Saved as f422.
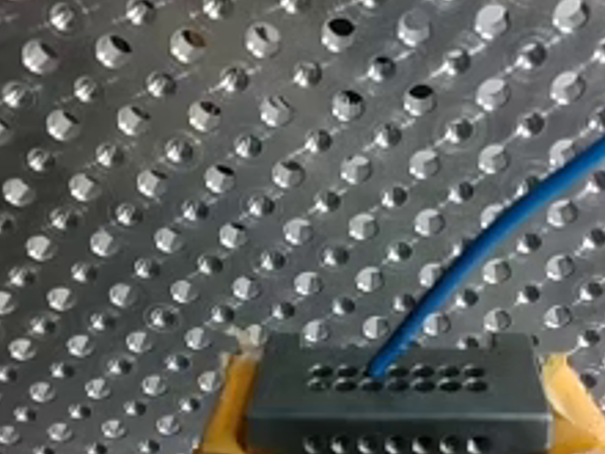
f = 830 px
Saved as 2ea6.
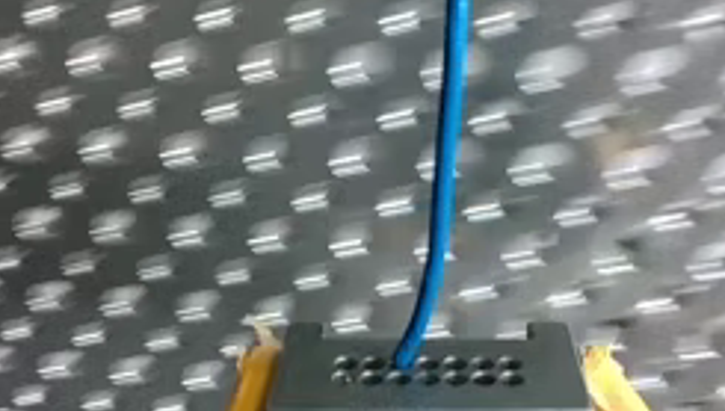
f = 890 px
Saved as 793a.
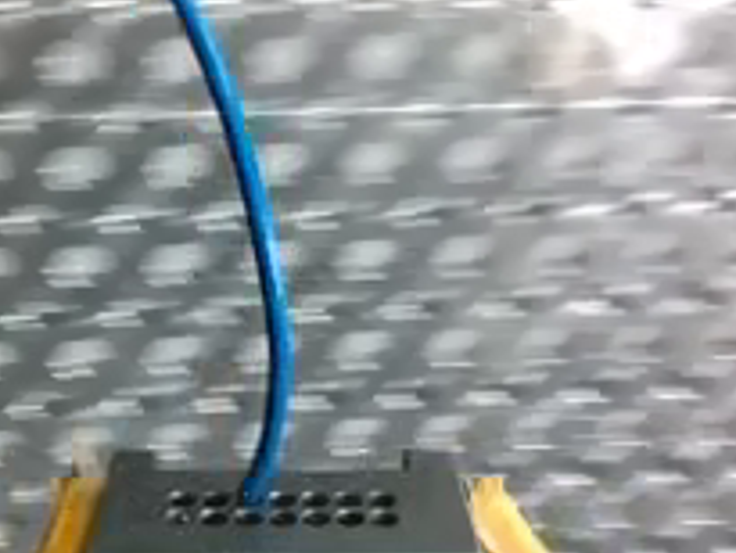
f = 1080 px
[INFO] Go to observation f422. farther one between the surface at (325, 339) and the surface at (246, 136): the surface at (325, 339)
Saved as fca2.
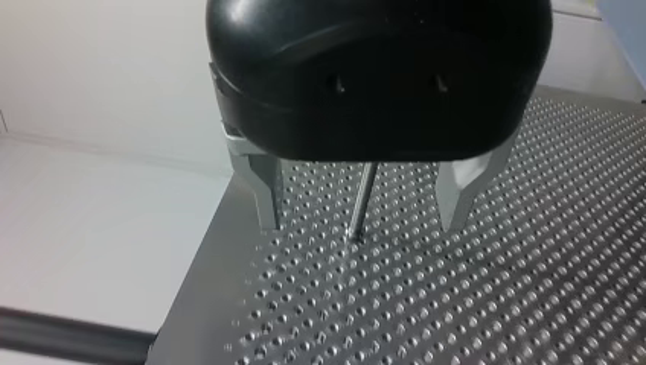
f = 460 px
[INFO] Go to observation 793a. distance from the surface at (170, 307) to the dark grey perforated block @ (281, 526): 0.120 m
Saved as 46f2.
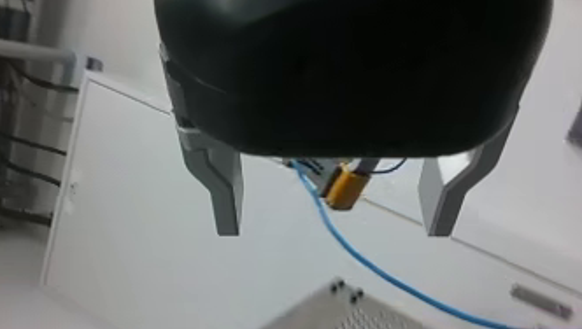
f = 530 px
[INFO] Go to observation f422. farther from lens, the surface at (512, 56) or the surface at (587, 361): the surface at (587, 361)
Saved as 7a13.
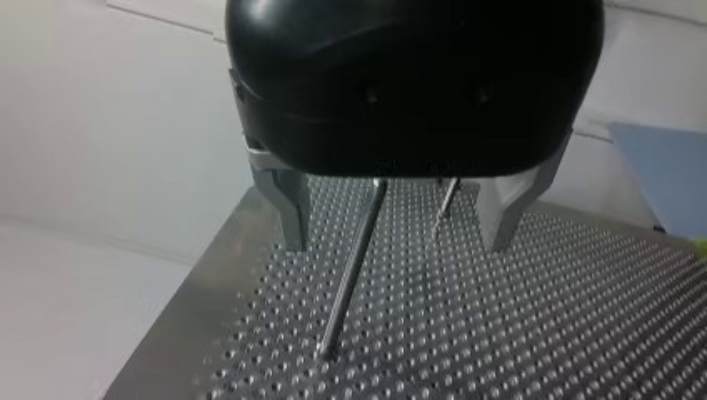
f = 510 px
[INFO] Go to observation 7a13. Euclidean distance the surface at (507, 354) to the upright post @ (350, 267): 0.192 m
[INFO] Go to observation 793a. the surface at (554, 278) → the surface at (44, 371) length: 0.109 m
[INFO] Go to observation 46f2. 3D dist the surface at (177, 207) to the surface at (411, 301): 0.655 m
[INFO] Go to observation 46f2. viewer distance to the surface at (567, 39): 1.257 m
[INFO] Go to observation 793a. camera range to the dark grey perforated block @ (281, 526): 0.109 m
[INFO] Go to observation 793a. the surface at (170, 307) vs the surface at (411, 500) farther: the surface at (170, 307)
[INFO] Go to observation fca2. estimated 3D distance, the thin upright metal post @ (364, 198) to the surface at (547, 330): 0.184 m
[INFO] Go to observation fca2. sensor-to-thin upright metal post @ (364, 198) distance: 0.407 m
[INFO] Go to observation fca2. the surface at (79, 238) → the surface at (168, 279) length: 0.292 m
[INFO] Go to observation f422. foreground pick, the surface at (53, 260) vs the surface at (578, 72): the surface at (578, 72)
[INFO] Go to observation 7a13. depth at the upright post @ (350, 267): 0.361 m
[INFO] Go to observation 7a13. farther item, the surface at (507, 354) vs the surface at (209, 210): the surface at (209, 210)
